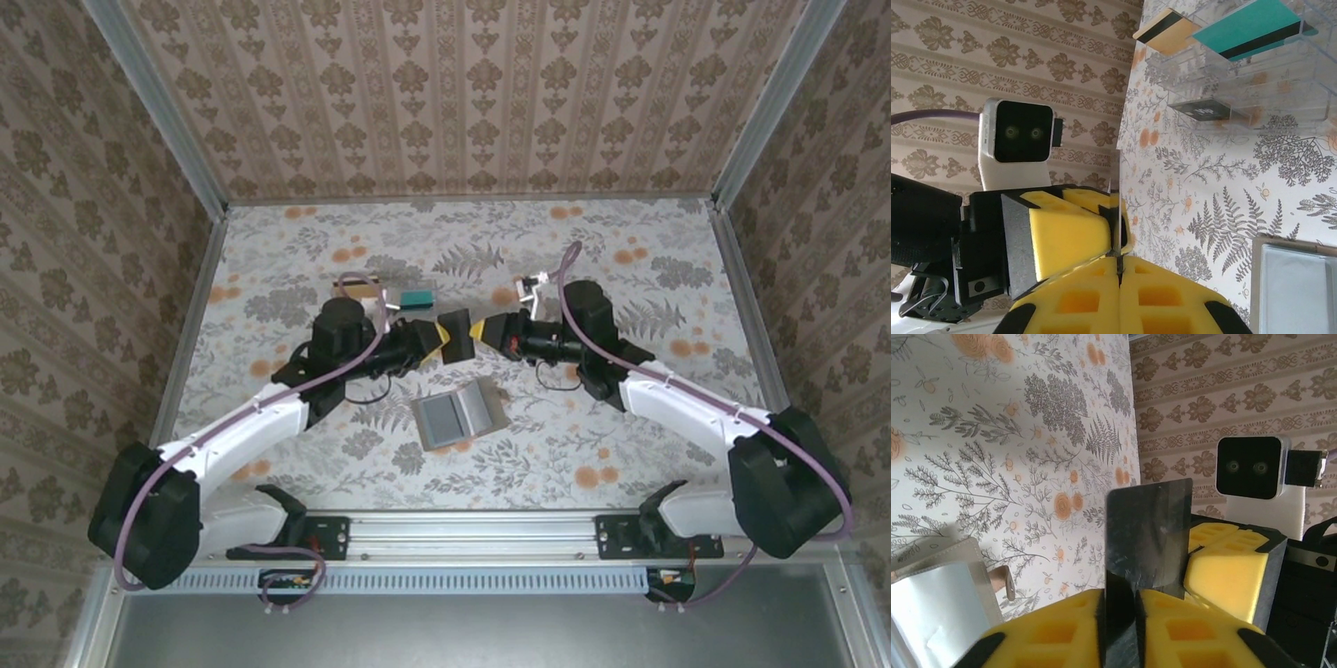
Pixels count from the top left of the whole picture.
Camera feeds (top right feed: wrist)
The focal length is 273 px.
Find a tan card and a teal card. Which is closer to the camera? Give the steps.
Tan card: pixel (1166, 31), depth: about 29.8 cm
Teal card: pixel (1250, 27), depth: about 21.6 cm
Comparison: 21.6 < 29.8
Closer: teal card
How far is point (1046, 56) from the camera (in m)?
0.648
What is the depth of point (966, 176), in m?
0.630
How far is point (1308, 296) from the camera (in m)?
0.213
